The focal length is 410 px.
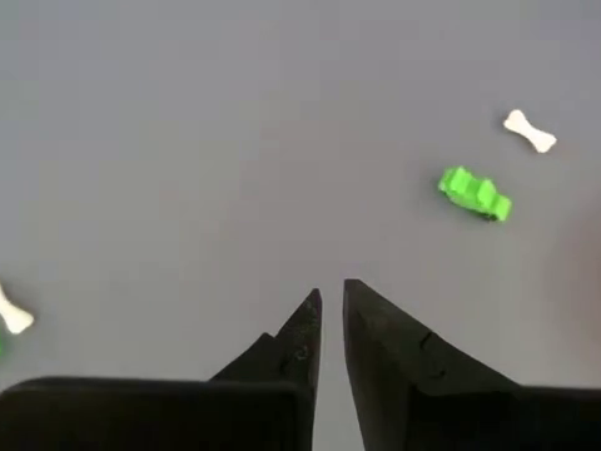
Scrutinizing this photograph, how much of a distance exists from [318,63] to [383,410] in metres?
0.155

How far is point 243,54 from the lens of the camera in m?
0.179

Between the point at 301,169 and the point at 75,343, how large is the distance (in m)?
0.120

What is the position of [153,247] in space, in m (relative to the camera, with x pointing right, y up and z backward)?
(-0.062, -0.009, -0.169)

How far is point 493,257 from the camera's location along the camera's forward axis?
19.5 centimetres

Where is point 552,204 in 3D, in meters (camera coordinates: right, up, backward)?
(0.122, 0.010, -0.201)

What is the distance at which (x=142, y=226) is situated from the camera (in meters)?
0.168

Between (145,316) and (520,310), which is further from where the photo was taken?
(520,310)

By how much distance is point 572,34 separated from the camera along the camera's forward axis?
20.7 centimetres

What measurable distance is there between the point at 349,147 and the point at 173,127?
78 mm

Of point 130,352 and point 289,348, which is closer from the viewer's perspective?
point 289,348

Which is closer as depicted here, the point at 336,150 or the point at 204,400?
the point at 204,400

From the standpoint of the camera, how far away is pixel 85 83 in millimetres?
167

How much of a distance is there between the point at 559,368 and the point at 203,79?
214 millimetres

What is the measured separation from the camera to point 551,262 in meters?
0.200

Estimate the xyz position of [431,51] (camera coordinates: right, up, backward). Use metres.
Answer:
(0.061, 0.082, -0.194)

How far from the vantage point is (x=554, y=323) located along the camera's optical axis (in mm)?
199

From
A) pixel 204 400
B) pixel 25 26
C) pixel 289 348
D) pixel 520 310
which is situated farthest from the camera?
pixel 520 310

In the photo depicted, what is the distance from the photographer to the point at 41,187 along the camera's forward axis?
16.2cm

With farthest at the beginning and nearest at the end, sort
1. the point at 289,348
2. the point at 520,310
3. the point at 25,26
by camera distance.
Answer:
the point at 520,310
the point at 25,26
the point at 289,348

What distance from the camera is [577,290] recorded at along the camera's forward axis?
0.201 m

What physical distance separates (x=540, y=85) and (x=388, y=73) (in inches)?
3.06

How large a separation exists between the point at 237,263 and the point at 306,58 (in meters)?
0.097
